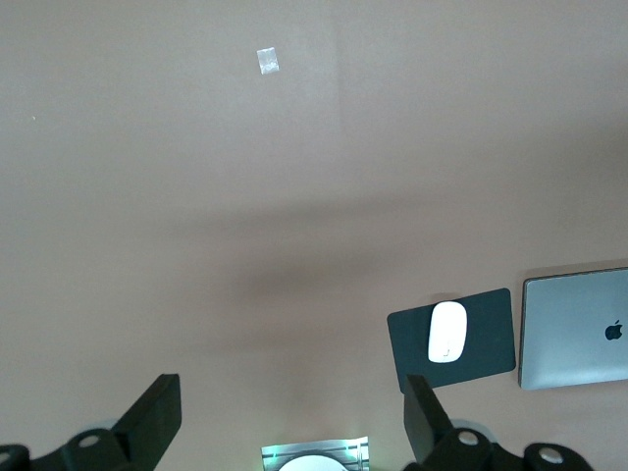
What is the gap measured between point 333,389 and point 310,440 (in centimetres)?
11.8

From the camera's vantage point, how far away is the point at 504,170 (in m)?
0.565

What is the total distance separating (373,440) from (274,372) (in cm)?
23.4

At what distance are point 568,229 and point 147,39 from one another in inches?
26.55

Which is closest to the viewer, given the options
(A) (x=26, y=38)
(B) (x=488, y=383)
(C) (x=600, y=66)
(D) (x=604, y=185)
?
(A) (x=26, y=38)

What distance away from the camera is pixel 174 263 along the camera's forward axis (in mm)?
586

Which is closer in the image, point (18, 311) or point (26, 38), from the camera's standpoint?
point (26, 38)

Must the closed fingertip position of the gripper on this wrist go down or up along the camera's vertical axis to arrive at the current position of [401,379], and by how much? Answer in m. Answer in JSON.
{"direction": "down", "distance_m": 0.181}

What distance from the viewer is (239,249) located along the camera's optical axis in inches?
22.99

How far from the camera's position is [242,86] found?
51.8 centimetres

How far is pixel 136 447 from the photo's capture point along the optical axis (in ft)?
0.378

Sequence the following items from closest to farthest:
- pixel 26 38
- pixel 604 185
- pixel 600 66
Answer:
pixel 26 38 → pixel 600 66 → pixel 604 185

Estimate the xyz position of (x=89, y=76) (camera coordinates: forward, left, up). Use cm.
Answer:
(50.5, 30.5, 22.0)

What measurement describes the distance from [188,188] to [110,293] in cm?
21.6

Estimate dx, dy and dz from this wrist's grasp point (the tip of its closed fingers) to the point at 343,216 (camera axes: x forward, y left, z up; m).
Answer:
(0.412, -0.051, 0.098)

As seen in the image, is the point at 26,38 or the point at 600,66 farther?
the point at 600,66

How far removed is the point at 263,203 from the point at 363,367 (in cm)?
32.9

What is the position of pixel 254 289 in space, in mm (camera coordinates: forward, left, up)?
(604, 99, -80)

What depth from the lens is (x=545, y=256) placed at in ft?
1.991

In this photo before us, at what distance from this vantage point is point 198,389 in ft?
2.142

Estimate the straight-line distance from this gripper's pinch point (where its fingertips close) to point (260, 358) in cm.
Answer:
50.3

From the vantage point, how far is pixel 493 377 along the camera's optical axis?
66.9 centimetres

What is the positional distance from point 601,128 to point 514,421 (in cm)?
52.4

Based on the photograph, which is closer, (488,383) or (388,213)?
(388,213)

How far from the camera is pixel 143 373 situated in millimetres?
639

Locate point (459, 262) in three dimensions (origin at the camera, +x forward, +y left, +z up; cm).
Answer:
(60.4, -22.7, -3.6)

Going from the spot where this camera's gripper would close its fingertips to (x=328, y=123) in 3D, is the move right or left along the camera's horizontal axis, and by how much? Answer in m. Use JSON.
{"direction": "right", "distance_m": 0.026}
